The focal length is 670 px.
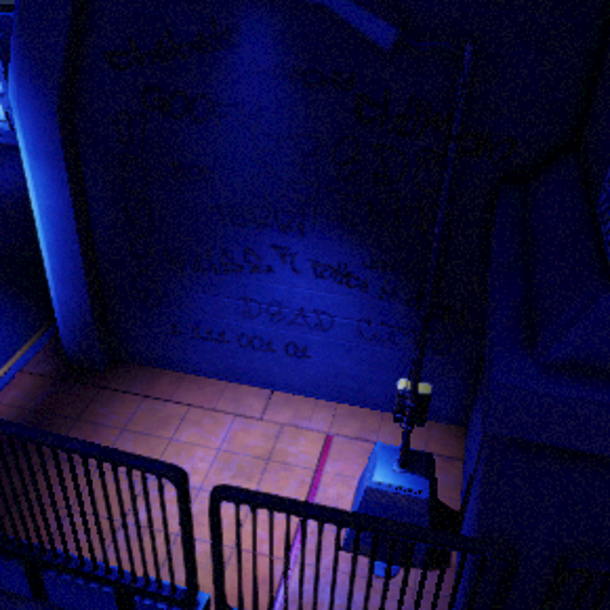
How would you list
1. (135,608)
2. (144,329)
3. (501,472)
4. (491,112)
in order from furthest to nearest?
(144,329), (491,112), (135,608), (501,472)

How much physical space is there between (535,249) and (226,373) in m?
5.70

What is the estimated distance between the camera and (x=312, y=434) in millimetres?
9623

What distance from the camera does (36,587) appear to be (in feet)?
23.2

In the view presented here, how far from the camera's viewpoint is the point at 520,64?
6849 millimetres

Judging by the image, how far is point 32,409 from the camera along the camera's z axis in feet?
32.5

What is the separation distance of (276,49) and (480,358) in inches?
187

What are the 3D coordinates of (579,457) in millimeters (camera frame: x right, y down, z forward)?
(2150, 1179, 5170)

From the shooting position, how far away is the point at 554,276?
5407 millimetres

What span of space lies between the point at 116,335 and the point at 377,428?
4230 mm

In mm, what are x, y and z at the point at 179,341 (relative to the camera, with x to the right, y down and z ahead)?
(-1859, 534, 10276)

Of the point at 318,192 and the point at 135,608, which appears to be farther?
the point at 318,192

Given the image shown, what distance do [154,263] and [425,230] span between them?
12.7 ft

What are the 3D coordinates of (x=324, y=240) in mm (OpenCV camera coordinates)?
(278, -842, 8644)

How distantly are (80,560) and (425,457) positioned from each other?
386cm

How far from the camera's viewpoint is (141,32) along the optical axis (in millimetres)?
7726

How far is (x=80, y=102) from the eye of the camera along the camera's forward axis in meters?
8.43

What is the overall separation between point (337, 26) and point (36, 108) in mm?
3805

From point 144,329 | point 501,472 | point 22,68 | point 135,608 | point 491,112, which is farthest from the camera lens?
point 144,329

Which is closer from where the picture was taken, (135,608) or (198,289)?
(135,608)

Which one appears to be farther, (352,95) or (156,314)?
(156,314)

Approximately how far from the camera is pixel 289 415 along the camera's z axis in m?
9.92

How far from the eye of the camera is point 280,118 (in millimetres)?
7873
